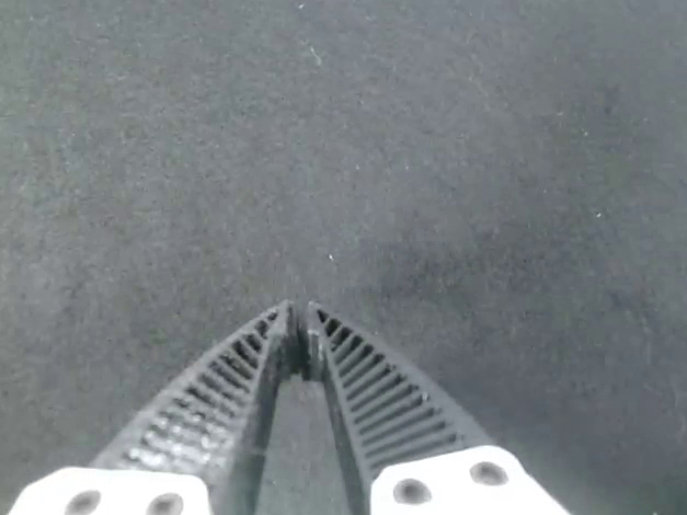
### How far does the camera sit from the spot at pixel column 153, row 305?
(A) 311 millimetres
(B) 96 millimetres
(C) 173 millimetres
(C) 173 millimetres

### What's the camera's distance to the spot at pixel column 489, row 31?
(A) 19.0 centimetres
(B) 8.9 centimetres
(A) 19.0 centimetres

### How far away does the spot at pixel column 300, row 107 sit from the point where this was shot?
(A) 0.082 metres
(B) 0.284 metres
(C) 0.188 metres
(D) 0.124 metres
(C) 0.188 metres

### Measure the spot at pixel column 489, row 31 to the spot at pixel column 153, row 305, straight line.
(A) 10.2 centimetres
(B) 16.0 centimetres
(B) 16.0 centimetres

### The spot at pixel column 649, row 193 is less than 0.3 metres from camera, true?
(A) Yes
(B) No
(A) Yes

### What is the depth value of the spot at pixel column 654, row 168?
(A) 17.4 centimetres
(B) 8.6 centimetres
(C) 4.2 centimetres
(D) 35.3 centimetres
(A) 17.4 centimetres

